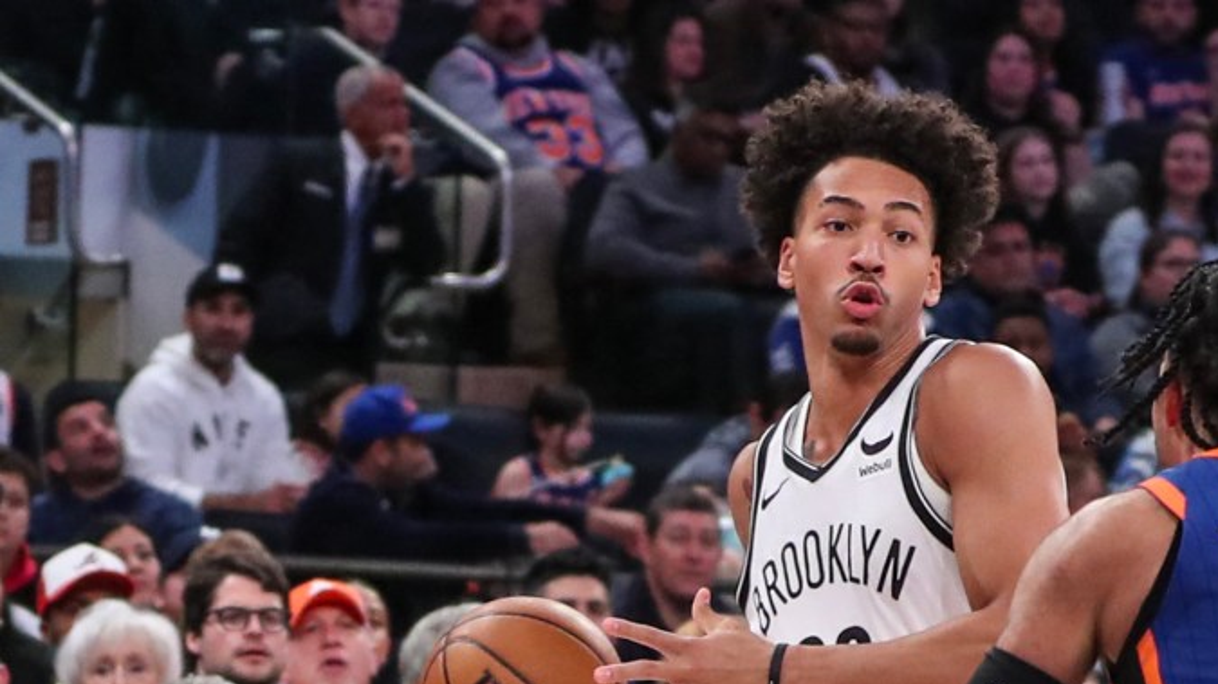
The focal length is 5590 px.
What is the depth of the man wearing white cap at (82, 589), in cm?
1679.7
